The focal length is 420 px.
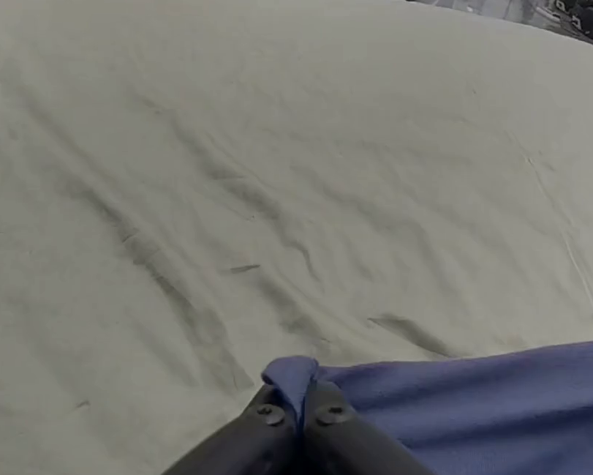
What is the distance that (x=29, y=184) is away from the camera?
26.2cm

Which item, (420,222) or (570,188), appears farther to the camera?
(570,188)

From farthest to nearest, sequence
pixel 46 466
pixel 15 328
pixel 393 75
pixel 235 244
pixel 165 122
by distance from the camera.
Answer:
pixel 393 75 → pixel 165 122 → pixel 235 244 → pixel 15 328 → pixel 46 466

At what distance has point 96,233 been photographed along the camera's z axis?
243 millimetres

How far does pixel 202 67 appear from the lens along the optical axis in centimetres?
41.4

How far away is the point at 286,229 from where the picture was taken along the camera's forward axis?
0.270m

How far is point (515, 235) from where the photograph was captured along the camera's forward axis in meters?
0.298

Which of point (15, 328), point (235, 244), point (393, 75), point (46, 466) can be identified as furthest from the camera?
point (393, 75)

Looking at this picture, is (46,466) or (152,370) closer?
(46,466)

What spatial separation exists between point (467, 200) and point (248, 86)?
237 millimetres

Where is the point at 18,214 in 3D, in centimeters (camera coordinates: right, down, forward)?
(-18.9, -1.3, 24.2)

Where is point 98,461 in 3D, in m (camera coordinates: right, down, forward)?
(-0.089, 0.103, 0.158)

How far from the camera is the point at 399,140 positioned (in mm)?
365

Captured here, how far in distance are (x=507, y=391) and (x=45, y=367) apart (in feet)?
0.696

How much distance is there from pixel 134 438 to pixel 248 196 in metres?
0.174

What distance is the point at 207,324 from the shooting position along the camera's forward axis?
0.706 ft

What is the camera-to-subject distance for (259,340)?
21.4 centimetres

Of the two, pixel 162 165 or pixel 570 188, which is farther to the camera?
pixel 570 188

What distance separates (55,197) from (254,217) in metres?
0.141

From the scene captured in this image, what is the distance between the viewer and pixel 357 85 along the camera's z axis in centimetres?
43.1

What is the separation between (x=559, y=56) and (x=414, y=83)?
495mm

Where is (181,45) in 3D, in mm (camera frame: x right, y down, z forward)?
(-139, -229, 451)

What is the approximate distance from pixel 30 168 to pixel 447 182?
33.6 cm
